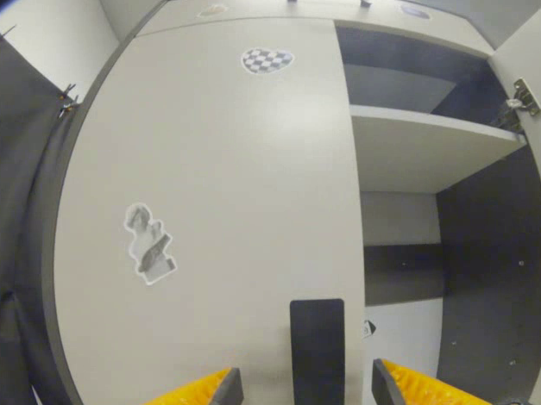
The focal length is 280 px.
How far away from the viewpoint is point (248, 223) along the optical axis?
198 mm

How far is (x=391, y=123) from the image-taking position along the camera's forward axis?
0.28 metres

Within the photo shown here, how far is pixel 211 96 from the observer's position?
24.0 cm

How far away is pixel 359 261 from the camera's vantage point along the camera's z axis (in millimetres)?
184

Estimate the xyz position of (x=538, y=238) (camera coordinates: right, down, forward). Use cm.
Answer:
(35.0, 4.0, 23.1)

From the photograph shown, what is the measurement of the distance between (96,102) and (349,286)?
33.5 centimetres

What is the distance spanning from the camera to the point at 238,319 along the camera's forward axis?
176 millimetres

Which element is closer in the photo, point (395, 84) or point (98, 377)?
point (98, 377)

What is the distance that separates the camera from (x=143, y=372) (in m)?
0.16

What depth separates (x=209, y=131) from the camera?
0.740 ft

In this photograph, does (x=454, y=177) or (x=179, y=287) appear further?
(x=454, y=177)

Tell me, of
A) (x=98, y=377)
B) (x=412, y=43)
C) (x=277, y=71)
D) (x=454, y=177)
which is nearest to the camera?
(x=98, y=377)

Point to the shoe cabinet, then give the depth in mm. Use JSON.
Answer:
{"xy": [235, 174], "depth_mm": 211}

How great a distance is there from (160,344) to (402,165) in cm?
41.8

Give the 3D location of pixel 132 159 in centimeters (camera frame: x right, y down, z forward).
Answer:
(-12.2, -4.5, 22.1)

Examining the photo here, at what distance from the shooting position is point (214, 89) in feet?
0.80

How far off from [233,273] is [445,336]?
21.12 inches

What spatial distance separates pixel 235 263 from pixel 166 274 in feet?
0.18
